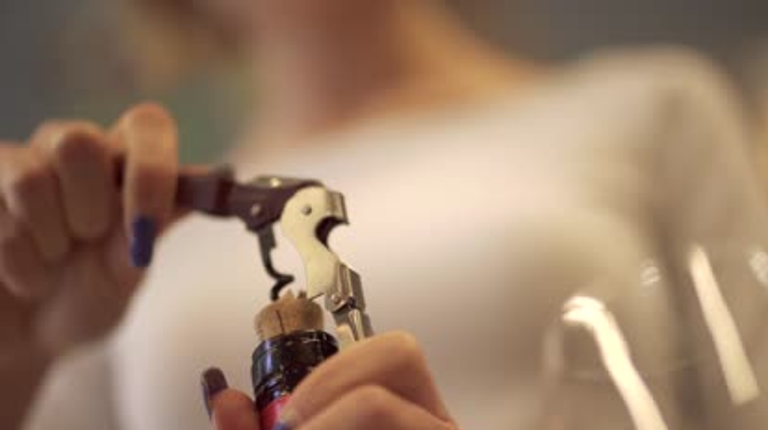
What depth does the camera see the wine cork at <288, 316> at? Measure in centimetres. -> approx. 52.9 centimetres
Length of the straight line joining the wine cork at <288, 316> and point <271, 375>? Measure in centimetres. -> approx. 2.2 centimetres
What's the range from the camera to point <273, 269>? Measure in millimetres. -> approx. 577 millimetres
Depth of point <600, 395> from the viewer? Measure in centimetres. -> approx. 55.9 centimetres
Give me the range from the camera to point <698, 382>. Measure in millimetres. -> approx. 553 millimetres
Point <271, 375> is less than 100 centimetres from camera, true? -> yes
